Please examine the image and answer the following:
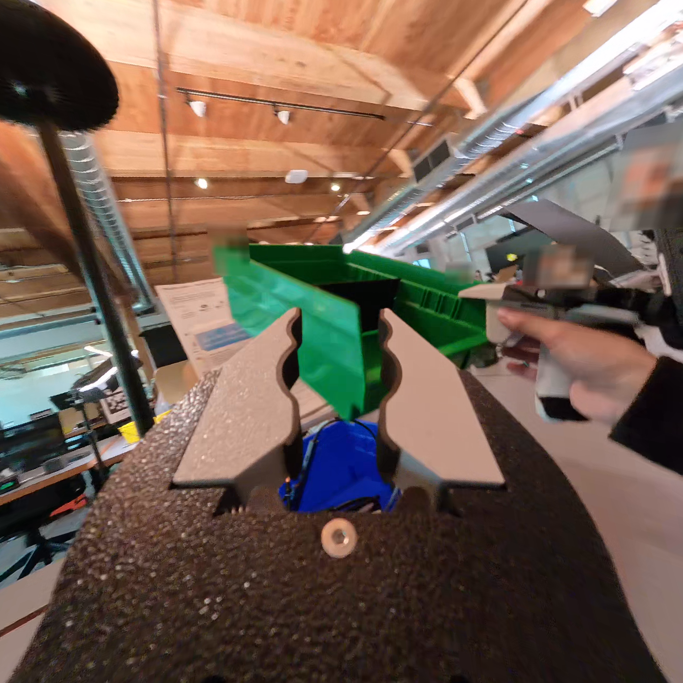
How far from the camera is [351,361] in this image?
0.205 metres

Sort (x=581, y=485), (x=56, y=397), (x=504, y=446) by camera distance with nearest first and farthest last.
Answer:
(x=504, y=446)
(x=581, y=485)
(x=56, y=397)

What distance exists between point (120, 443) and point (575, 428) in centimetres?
217.6

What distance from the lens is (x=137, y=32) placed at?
5.999ft

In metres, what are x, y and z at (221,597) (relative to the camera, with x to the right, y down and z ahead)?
(-0.018, 0.039, 0.043)

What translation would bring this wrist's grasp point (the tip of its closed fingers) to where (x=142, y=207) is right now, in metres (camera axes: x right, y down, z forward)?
(-2.698, -1.793, 3.725)

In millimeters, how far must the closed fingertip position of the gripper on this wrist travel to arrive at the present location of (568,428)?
493

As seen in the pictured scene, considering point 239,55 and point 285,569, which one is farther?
point 239,55

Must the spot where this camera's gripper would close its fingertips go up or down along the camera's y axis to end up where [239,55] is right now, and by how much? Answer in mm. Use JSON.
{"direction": "up", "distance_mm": 2127}

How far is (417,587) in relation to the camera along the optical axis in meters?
0.044

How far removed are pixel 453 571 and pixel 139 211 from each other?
5.028 meters

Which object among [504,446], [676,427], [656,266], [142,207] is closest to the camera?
[504,446]

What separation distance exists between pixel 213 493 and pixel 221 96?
365.6 centimetres

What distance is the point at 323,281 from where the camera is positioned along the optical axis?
18.67 inches

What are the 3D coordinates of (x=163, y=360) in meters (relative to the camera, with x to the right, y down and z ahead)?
(-0.988, 0.103, 1.588)

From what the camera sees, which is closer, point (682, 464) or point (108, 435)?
point (682, 464)

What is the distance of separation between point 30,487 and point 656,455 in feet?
6.528

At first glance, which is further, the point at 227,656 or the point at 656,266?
the point at 656,266

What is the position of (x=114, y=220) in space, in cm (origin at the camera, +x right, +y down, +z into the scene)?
(-227.0, -120.5, 285.9)

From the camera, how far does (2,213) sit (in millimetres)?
3062

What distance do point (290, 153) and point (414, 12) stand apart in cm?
179.5

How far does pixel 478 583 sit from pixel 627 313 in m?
0.259

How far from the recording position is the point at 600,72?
3.551m

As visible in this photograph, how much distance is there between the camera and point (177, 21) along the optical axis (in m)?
1.944

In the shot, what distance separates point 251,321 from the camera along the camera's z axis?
34.1 cm

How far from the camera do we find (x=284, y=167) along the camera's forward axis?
3615 mm

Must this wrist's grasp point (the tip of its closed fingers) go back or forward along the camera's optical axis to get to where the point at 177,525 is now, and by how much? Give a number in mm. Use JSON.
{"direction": "back", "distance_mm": 98}
